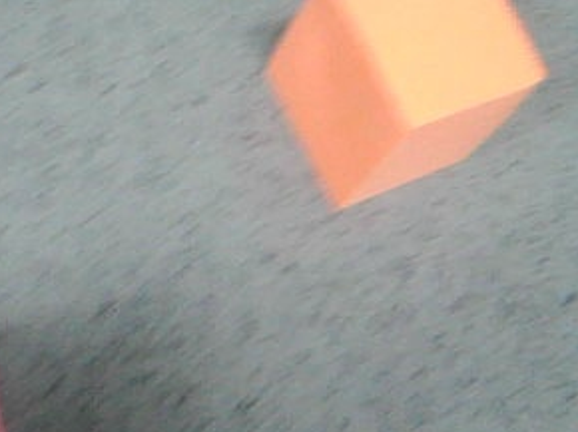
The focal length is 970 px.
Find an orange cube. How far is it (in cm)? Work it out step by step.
Location: (407, 58)
Endpoints: (290, 118), (510, 6)
Size in the image = √((510 - 290)² + (118 - 6)²) = 247 px
True size ≈ 8.4 cm
Distance = focal length · true size / size in the image = 970 · 8.4 / 247 = 33.0 cm
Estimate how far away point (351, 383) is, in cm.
31.4
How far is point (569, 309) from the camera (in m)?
0.351
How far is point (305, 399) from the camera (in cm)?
30.7
